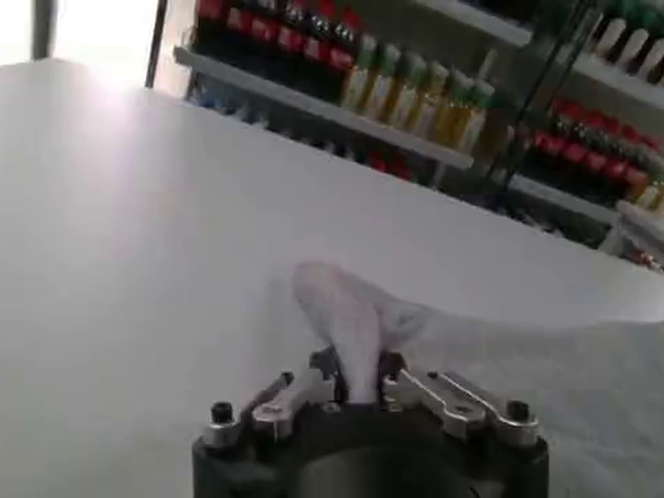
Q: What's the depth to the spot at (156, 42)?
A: About 43.1 inches
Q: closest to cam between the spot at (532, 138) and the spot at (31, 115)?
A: The spot at (31, 115)
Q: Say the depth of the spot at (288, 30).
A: About 46.6 inches
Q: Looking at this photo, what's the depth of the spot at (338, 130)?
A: About 58.4 inches
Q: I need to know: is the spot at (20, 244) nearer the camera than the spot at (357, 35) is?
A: Yes
